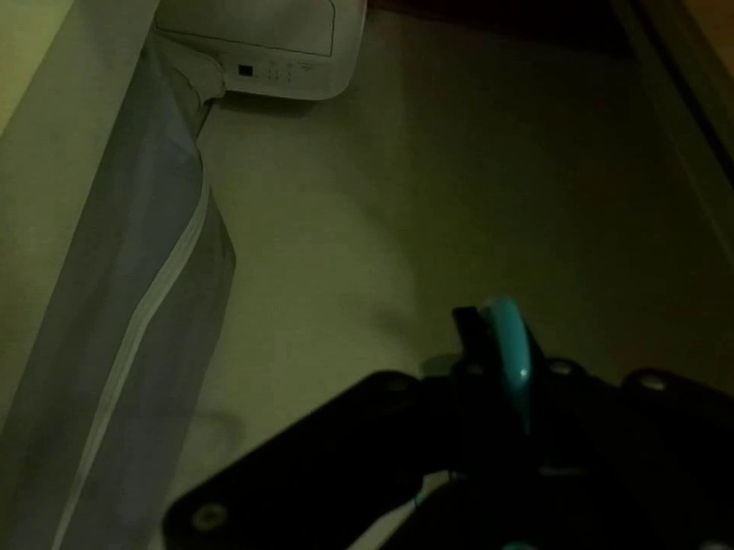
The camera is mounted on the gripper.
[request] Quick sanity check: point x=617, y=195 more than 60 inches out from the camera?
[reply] no
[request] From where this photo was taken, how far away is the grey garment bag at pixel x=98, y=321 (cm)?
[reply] 53
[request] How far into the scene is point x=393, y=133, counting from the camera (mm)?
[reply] 1236
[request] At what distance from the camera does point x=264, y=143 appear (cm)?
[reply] 116
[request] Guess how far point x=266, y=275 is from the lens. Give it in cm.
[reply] 99
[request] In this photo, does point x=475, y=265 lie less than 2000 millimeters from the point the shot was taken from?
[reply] yes
